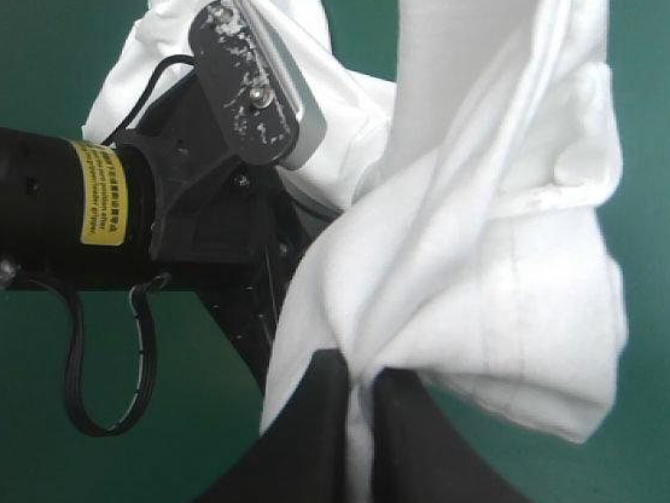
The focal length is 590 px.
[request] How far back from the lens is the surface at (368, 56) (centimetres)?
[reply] 36.4
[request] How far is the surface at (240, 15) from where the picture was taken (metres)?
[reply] 0.191
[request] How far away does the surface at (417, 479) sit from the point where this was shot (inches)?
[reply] 3.0
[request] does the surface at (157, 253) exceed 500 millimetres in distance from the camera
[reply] Nope.
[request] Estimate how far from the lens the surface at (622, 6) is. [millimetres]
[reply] 299
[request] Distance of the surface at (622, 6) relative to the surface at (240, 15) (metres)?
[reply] 0.212
